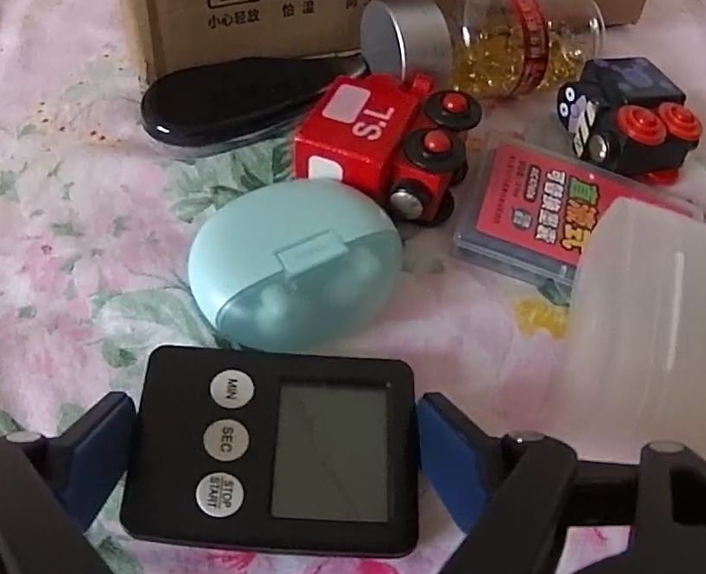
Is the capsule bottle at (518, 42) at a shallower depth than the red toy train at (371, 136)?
No
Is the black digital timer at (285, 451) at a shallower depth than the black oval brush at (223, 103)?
Yes
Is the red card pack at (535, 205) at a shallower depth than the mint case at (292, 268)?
No
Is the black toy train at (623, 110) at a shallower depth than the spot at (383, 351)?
No
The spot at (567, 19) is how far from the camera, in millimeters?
224 mm
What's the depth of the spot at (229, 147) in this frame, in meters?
0.216 m
